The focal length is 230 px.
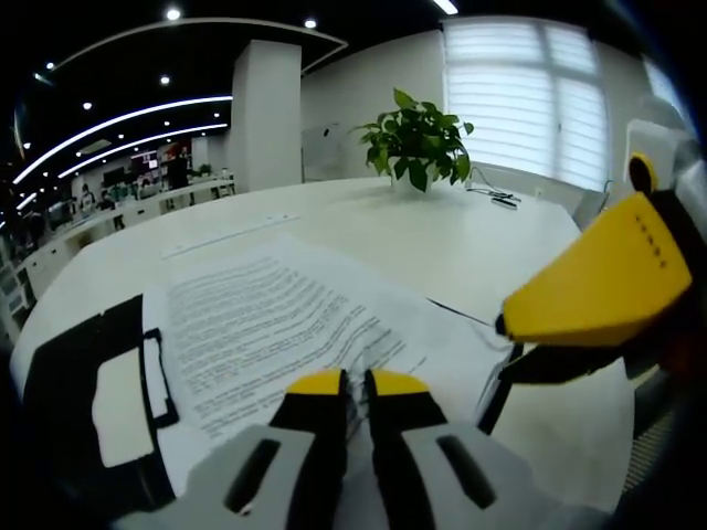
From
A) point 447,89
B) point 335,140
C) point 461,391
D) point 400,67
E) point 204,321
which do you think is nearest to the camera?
point 461,391

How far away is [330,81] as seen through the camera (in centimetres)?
278.2

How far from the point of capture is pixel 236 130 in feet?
7.343

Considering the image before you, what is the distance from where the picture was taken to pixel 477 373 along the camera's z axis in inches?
4.23

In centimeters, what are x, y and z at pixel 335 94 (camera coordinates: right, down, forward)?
(-31.2, -255.5, 280.7)

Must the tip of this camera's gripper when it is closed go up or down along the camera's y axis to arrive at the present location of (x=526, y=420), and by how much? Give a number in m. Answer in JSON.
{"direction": "down", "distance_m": 0.032}

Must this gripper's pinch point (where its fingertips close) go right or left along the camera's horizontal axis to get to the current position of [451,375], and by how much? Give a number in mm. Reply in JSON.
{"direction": "right", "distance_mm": 49}

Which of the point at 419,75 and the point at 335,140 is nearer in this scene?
the point at 419,75

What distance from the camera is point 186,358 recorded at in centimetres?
11.5

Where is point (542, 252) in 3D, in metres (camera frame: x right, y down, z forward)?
(0.325, -0.021, 0.308)

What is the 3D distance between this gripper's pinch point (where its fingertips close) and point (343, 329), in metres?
0.041

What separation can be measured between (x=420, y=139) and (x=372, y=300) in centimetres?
61.0

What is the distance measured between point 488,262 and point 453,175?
57.3 centimetres

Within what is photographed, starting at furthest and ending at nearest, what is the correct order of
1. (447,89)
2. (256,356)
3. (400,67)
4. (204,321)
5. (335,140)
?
(335,140) → (400,67) → (447,89) → (204,321) → (256,356)

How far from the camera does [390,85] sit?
2189 millimetres

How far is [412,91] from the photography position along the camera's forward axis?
6.683 ft

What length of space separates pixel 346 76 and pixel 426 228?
343.8 centimetres

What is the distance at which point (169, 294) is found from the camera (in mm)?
180

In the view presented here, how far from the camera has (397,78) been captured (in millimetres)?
2091

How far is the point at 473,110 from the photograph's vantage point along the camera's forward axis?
169.4 centimetres

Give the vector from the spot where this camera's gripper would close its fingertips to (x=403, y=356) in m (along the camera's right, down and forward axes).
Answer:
(0.025, -0.004, 0.012)

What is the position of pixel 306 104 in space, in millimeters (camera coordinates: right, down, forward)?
(-859, -2777, 3278)

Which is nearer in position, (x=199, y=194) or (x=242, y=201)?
(x=242, y=201)

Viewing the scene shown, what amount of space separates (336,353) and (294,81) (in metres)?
3.196

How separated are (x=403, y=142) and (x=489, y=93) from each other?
1915 millimetres

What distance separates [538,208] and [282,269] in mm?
1072

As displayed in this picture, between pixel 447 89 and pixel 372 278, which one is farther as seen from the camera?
pixel 447 89
